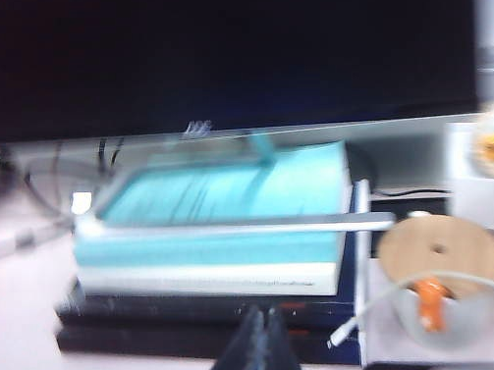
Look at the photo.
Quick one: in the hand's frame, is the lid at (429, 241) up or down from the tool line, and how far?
Down by 200 millimetres.

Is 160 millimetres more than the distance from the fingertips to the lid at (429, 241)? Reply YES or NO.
NO.

